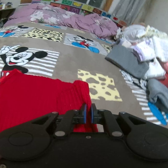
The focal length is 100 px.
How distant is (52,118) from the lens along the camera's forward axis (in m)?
0.08

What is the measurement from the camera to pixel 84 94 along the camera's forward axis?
21.4cm

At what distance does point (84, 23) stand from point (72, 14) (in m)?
0.29

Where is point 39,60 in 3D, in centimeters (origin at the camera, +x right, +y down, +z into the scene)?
(-16.0, -8.4, 31.0)

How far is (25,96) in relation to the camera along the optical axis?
17.8cm

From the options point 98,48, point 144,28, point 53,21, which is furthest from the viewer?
point 53,21

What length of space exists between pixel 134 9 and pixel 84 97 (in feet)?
6.10

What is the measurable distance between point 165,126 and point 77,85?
0.37 metres

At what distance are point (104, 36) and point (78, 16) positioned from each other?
1.695 ft

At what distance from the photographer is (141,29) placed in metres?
0.74

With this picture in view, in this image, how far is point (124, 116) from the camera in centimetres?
8.4

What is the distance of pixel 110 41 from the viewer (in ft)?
3.55

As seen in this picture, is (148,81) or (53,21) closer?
(148,81)

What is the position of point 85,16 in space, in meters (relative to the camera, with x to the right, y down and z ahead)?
(0.010, -1.029, 1.220)

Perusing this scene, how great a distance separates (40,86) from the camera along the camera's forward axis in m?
0.22

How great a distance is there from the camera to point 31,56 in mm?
315

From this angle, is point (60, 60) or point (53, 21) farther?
point (53, 21)

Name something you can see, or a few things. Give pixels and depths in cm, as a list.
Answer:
- red knit sweater (27, 92): 18.7 cm
- purple duvet (75, 20): 105.4 cm
- Mickey Mouse blanket (67, 67): 33.6 cm
